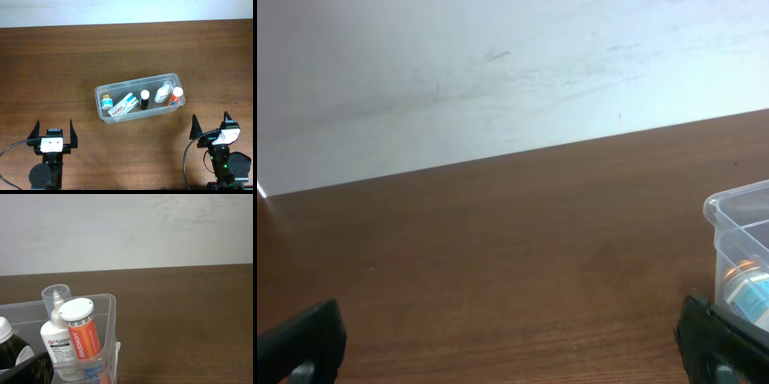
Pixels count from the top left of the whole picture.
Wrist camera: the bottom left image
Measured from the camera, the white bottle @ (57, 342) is 249 mm away.
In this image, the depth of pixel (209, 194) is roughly 500 mm.
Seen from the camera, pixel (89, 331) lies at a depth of 210 mm.
